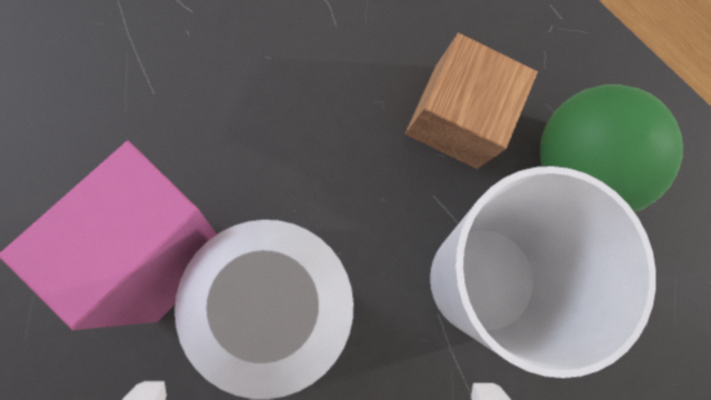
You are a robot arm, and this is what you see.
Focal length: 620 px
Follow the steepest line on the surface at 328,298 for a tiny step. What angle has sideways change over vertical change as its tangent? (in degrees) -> 27
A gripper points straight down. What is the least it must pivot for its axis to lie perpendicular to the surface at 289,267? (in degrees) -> 0
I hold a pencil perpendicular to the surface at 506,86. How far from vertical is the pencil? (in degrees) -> 0
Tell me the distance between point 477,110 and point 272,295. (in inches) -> 7.8
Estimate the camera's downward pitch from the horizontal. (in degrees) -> 77
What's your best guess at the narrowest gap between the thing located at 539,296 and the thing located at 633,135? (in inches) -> 0.8
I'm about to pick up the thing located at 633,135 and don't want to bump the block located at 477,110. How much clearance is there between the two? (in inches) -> 0.8
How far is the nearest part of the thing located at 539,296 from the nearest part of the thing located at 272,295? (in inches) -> 1.9
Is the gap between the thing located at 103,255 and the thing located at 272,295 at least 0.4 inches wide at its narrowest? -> nope
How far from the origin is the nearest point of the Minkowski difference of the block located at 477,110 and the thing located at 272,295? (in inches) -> 3.9
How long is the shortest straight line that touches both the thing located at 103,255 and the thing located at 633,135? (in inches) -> 7.1
